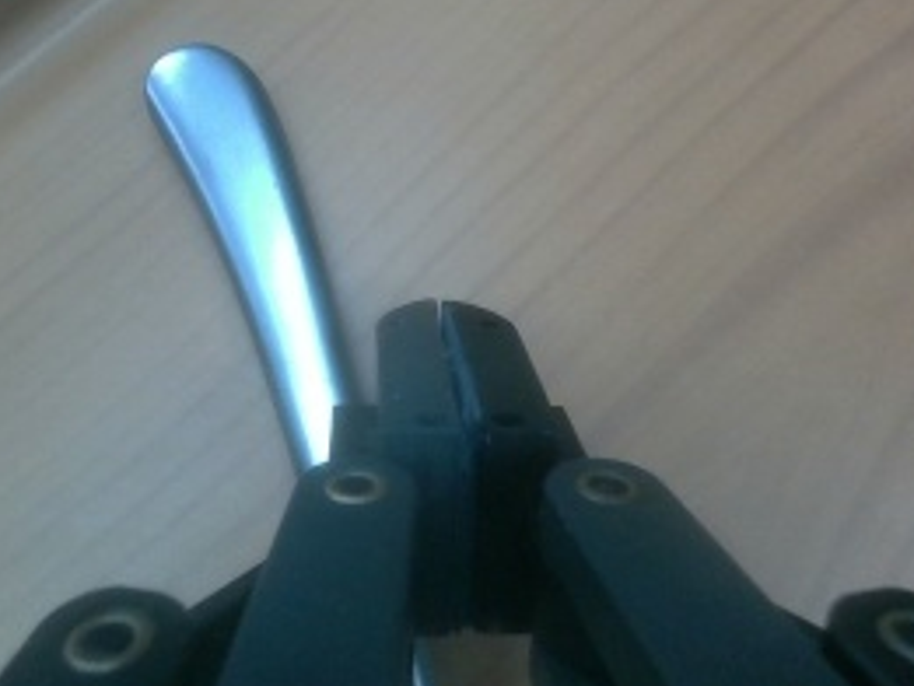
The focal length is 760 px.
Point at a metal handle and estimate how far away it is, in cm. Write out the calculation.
Location: (257, 274)
Opposite edges: (229, 264), (310, 231)
Apparent span = √((310 − 229)² + (264 − 231)²) = 87 px
Real span ≈ 1.3 cm
Distance = focal length × real span / apparent span = 760 × 1.3 / 87 = 11.4 cm
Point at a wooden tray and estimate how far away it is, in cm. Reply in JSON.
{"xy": [758, 162], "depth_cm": 12.6}
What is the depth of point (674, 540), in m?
0.063
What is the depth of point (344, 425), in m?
0.082
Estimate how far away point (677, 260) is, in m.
0.120
